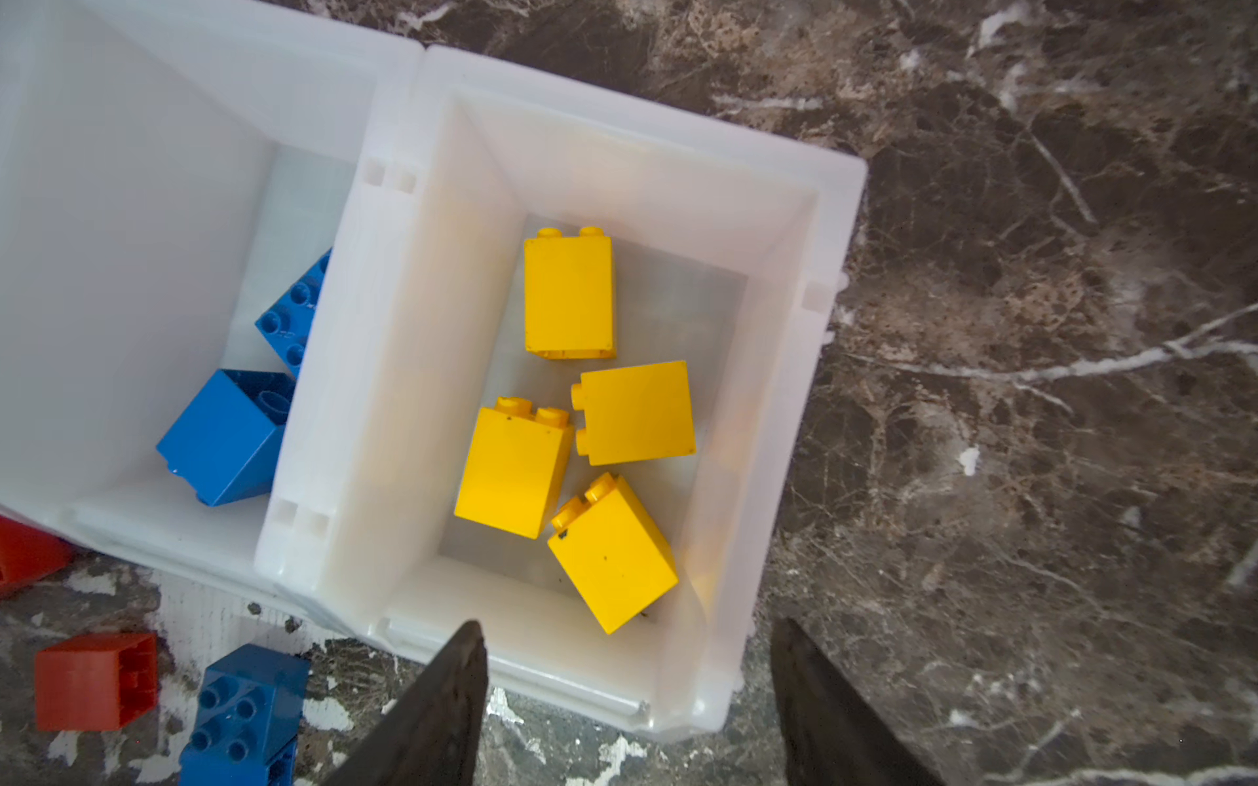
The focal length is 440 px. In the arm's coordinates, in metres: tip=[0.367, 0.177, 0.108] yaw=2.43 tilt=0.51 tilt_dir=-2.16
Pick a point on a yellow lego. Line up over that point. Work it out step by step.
Yellow lego: at (613, 552)
Spot straight below the gripper: (633, 553)
Gap right in the image ≈ -0.007 m
Gap up in the image ≈ 0.001 m
Image right, in the arm's axes = (cos(yaw), sin(yaw)) = (cos(2.43), sin(2.43)) = (-0.757, 0.653)
Image up, in the arm's axes = (-sin(yaw), cos(yaw)) = (-0.653, -0.757)
Move = gap right × image right + gap up × image up = -0.007 × (-0.757, 0.653) + 0.001 × (-0.653, -0.757) = (0.005, -0.005) m
Goal = tip + move = (0.367, 0.177) + (0.005, -0.005) = (0.372, 0.172) m
Distance to move = √(0.005² + (-0.005)²) = 0.007 m
Lined up already (within 0.02 m)? 0.007 < 0.02, so yes
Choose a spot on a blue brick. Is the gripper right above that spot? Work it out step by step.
Blue brick: at (220, 446)
Spot straight below the gripper: (633, 553)
Gap right in the image ≈ -0.154 m
Gap up in the image ≈ 0.035 m
Image right, in the arm's axes = (cos(yaw), sin(yaw)) = (cos(2.43), sin(2.43)) = (-0.757, 0.653)
Image up, in the arm's axes = (-sin(yaw), cos(yaw)) = (-0.653, -0.757)
Move = gap right × image right + gap up × image up = -0.154 × (-0.757, 0.653) + 0.035 × (-0.653, -0.757) = (0.094, -0.127) m
Goal = tip + move = (0.367, 0.177) + (0.094, -0.127) = (0.461, 0.050) m
Distance to move = √(0.094² + (-0.127)²) = 0.158 m
Lined up (within 0.02 m)? 0.158 ≥ 0.02, so no
